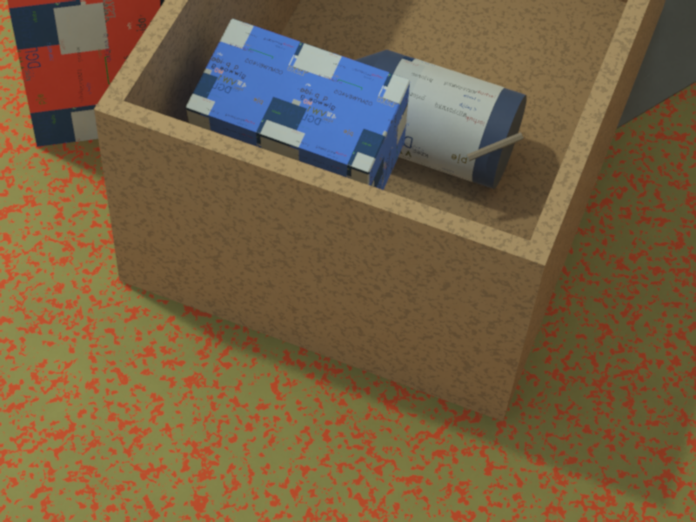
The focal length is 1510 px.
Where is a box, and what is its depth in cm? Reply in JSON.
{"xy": [303, 103], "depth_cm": 88.4}
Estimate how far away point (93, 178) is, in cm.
101.8
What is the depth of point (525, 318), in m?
0.829
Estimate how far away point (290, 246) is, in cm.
86.3
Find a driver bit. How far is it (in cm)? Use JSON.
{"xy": [494, 146], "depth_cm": 96.7}
